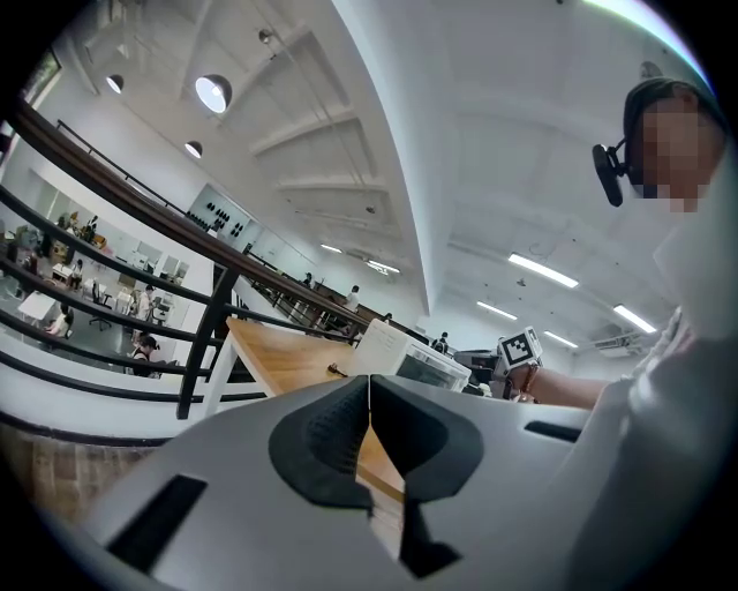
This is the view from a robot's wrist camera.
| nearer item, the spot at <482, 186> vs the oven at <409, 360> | The oven at <409, 360> |
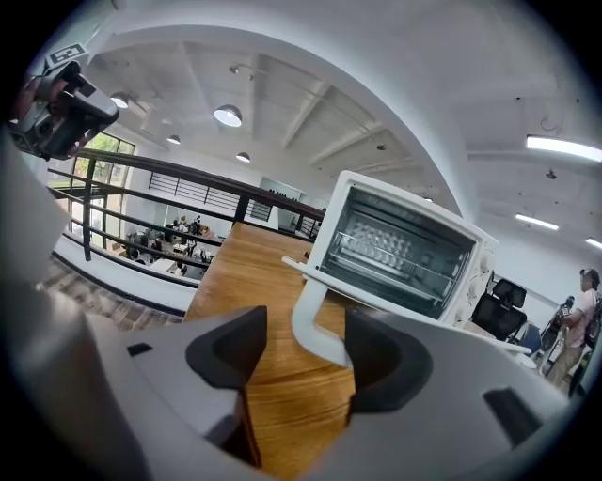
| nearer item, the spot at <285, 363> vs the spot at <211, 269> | The spot at <285, 363> |
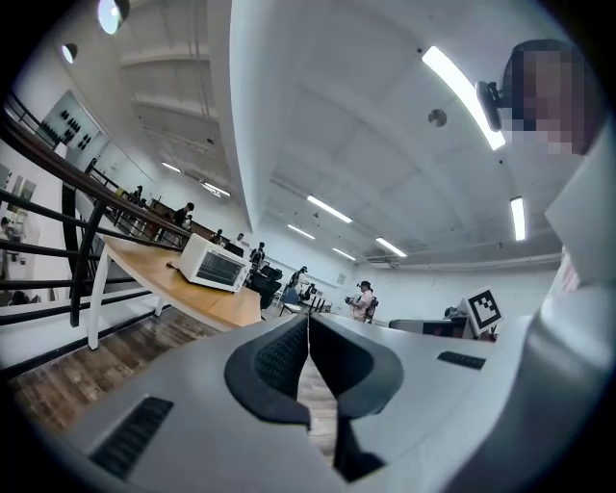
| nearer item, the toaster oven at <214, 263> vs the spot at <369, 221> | The toaster oven at <214, 263> |
